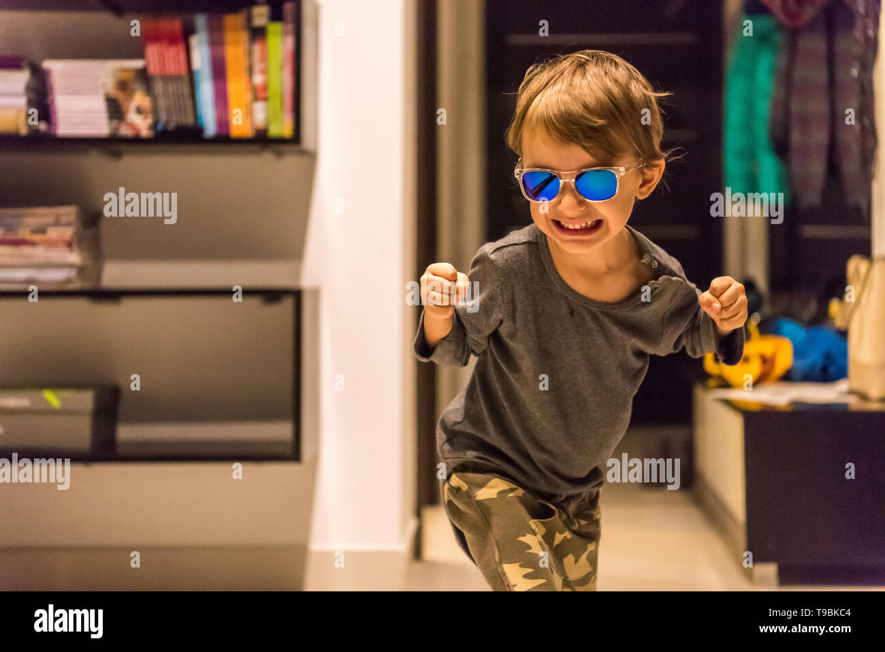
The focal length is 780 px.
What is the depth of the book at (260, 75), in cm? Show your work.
Edge pixels: (259, 0), (259, 135)
True size ≈ 31.3 cm
Apparent size = 135 − 0 = 135 px
Distance from the camera = focal length × true size ÷ apparent size = 780 × 31.3 ÷ 135 = 180.8 cm
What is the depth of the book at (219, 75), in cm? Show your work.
Edge pixels: (214, 15), (223, 136)
True size ≈ 28.1 cm
Apparent size = √((223 − 214)² + (136 − 15)²) = 121 px
Distance from the camera = focal length × true size ÷ apparent size = 780 × 28.1 ÷ 121 = 181.1 cm
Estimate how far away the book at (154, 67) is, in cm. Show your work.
Edge pixels: (150, 18), (163, 128)
True size ≈ 25.6 cm
Apparent size = √((163 − 150)² + (128 − 18)²) = 111 px
Distance from the camera = focal length × true size ÷ apparent size = 780 × 25.6 ÷ 111 = 179.9 cm
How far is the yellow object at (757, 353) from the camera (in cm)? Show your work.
Edge pixels: (715, 385), (776, 335)
True size ≈ 23.5 cm
Apparent size = √((776 − 715)² + (385 − 335)²) = 79 px
Distance from the camera = focal length × true size ÷ apparent size = 780 × 23.5 ÷ 79 = 232.0 cm
